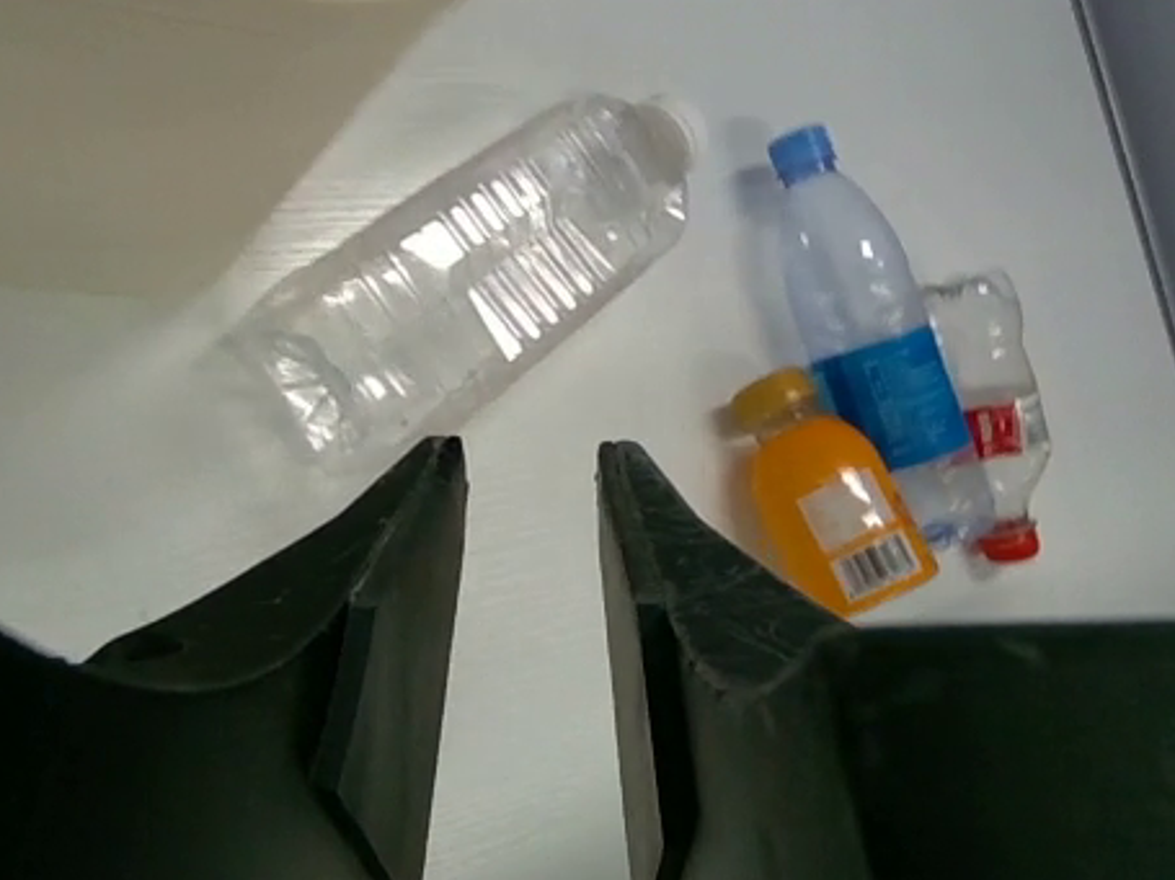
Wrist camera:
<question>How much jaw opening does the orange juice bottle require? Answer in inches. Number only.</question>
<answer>2.4</answer>
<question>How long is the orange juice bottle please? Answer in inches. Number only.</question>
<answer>4.4</answer>
